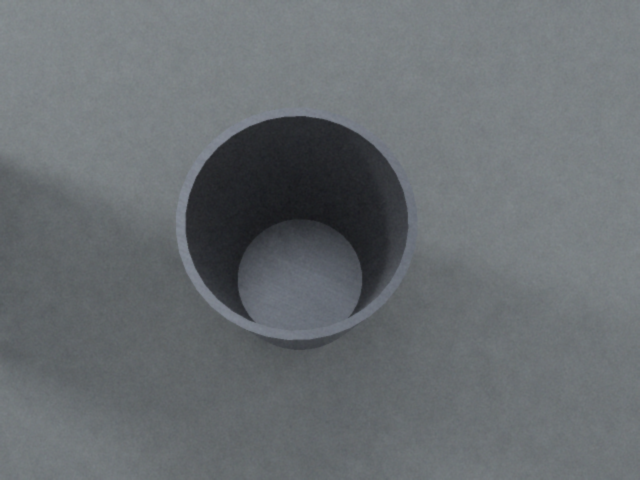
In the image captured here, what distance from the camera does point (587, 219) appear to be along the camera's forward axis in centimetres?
46.3

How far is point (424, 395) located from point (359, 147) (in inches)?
4.30

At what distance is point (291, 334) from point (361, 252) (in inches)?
3.55

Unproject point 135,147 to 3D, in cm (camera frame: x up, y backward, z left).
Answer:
(3.7, -47.0, 7.4)

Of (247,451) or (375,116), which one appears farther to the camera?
(375,116)

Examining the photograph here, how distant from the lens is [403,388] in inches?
17.53

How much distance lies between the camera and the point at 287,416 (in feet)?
1.45

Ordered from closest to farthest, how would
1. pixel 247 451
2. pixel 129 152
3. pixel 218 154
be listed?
pixel 218 154 < pixel 247 451 < pixel 129 152

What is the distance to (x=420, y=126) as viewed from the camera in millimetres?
473

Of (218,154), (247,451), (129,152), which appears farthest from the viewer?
(129,152)

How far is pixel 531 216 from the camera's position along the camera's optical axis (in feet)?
1.52

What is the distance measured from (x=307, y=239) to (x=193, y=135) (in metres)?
0.06

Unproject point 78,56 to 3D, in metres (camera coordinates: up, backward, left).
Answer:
(0.076, -0.481, 0.100)

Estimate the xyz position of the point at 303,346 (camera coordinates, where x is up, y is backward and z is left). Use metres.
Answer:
(-0.038, -0.418, 0.006)

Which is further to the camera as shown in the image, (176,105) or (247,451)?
(176,105)

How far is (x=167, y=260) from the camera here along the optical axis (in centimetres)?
45.8

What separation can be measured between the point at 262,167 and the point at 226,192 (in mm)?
16

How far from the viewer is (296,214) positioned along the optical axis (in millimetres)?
454

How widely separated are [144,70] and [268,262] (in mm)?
97

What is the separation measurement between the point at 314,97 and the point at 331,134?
0.09 meters

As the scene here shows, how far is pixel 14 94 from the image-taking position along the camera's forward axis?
0.48m

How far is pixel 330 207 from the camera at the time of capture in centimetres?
44.2
